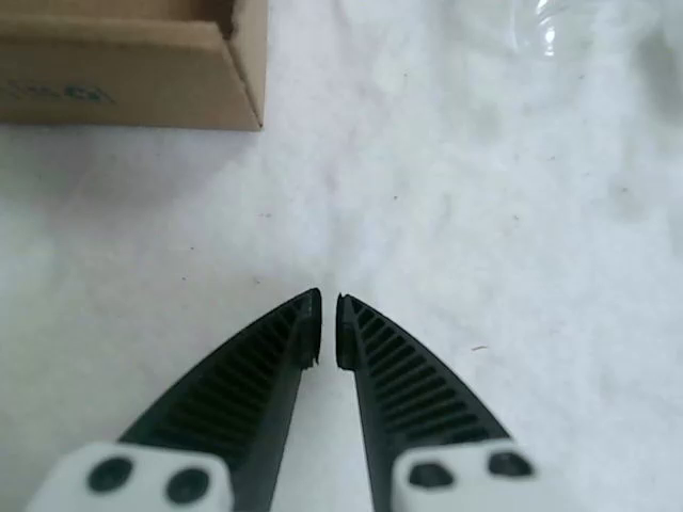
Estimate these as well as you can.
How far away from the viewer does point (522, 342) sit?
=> 0.154 meters
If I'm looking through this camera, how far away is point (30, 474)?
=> 0.141 meters
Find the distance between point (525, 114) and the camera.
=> 0.159 meters
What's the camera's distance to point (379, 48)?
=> 0.157 meters
